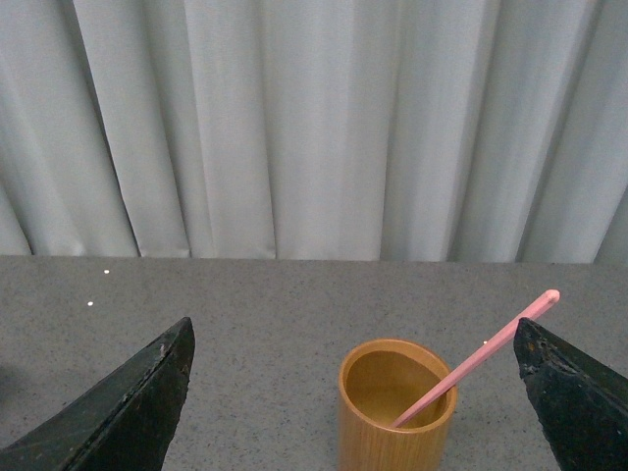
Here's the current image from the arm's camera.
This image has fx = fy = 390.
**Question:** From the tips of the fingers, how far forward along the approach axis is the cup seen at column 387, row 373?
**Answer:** 5.8 in

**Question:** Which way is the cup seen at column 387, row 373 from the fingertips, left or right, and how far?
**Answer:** right: 2.0 in

